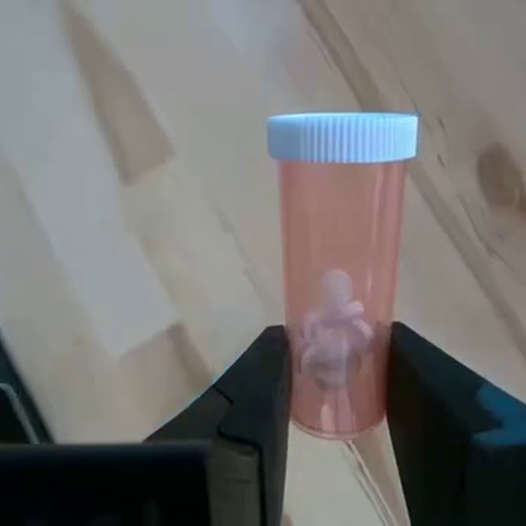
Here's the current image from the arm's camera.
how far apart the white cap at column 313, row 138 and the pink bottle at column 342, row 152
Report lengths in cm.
0.6
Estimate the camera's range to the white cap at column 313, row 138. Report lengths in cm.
8.0
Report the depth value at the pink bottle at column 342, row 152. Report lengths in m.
0.079
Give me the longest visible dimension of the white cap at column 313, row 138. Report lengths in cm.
2.7
